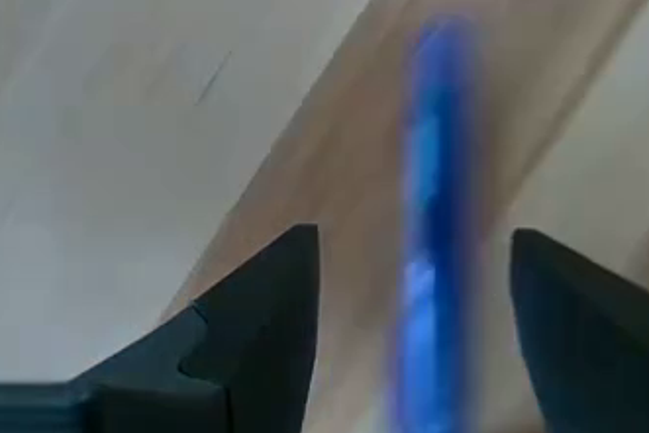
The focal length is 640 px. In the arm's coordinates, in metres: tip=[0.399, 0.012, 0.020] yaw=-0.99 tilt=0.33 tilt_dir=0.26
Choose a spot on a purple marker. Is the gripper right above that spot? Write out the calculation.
Purple marker: at (434, 224)
Where the gripper would land: (419, 252)
Gap right in the image ≈ 0.002 m
Gap up in the image ≈ 0.006 m
Image right, in the arm's axes = (cos(yaw), sin(yaw)) = (cos(-0.99), sin(-0.99)) = (0.549, -0.836)
Image up, in the arm's axes = (-sin(yaw), cos(yaw)) = (0.836, 0.549)
Move = gap right × image right + gap up × image up = 0.002 × (0.549, -0.836) + 0.006 × (0.836, 0.549) = (0.006, 0.002) m
Target = tip + move = (0.399, 0.012) + (0.006, 0.002) = (0.405, 0.014) m
Distance to move = √(0.006² + 0.002²) = 0.006 m
Lined up (within 0.02 m)? 0.006 < 0.02, so yes
